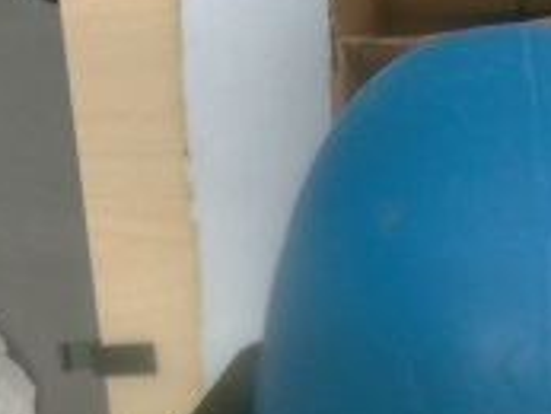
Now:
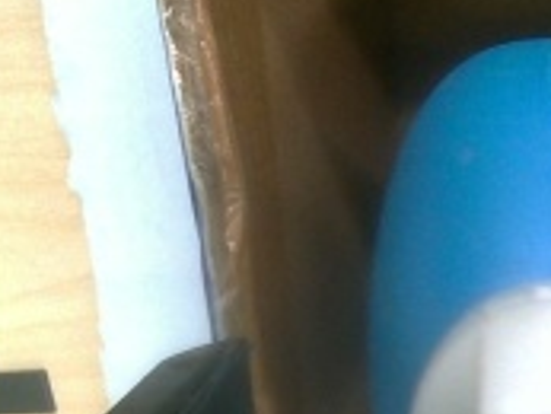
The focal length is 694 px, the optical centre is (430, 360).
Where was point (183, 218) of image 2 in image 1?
[263, 240]
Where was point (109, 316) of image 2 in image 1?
[207, 305]
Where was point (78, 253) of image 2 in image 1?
[186, 262]
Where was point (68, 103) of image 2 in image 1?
[193, 165]
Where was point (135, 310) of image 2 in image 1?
[225, 301]
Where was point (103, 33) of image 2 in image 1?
[221, 123]
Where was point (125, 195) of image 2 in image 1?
[226, 225]
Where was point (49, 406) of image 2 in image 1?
[153, 369]
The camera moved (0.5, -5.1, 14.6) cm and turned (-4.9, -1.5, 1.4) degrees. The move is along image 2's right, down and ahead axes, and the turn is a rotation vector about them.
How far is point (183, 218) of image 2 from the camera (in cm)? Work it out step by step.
In image 1: (263, 240)
Lens distortion: small
With the camera's turn undone = (263, 240) rotated by (4.9, 1.5, -1.4) degrees = (276, 183)
Parallax in x = 276 - 183 = 93 px
Pixels from centre = 276 - 430 = -154 px
Depth = (focal length * move right - pixels from centre * move ahead) / parallax = (694 * 0.5 - (-154) * 14.6) / 93 = (347 - (-2248.4)) / 93 = 2595.4 / 93 = 27.9 cm
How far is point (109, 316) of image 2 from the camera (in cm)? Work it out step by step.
In image 1: (207, 305)
Lens distortion: small
With the camera's turn undone = (207, 305) rotated by (4.9, 1.5, -1.4) degrees = (223, 251)
Parallax in x = 223 - 109 = 114 px
Pixels from centre = 223 - 430 = -207 px
Depth = (focal length * move right - pixels from centre * move ahead) / parallax = (694 * 0.5 - (-207) * 14.6) / 114 = (347 - (-3022.2)) / 114 = 3369.2 / 114 = 29.6 cm
